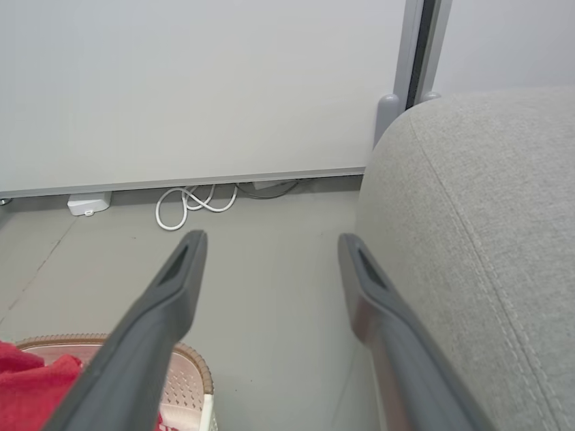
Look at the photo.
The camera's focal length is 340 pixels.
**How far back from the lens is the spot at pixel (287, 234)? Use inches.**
28.3in from the camera.

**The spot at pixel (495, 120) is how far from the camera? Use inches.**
I'd say 12.2in.

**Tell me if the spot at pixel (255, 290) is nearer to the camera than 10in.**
Nope

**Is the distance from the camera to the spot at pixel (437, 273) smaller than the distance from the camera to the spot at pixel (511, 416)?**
Nope

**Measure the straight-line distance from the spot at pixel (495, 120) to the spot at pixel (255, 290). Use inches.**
Estimated: 17.7in.

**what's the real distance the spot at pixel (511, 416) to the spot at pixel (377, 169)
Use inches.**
Around 11.0in, point to point.

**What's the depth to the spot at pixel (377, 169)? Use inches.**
It's 15.3in away.

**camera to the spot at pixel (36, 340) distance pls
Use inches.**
About 14.6in from the camera.

